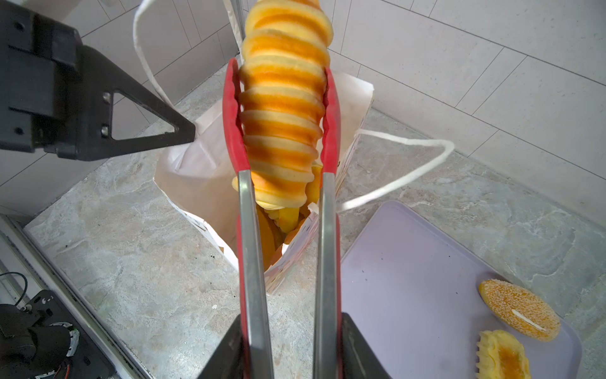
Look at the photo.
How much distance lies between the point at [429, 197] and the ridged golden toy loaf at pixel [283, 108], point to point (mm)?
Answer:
They're about 469 mm apart.
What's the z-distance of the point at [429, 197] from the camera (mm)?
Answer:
466 mm, roughly.
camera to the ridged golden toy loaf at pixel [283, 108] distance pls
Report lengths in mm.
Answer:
I'd estimate 113 mm.
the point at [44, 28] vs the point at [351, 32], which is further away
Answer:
My answer is the point at [351, 32].
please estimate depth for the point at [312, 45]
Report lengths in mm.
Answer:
Somewhere near 112 mm.
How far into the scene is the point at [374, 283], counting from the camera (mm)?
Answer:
About 393 mm.
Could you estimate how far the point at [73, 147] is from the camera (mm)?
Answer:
It's about 139 mm away.
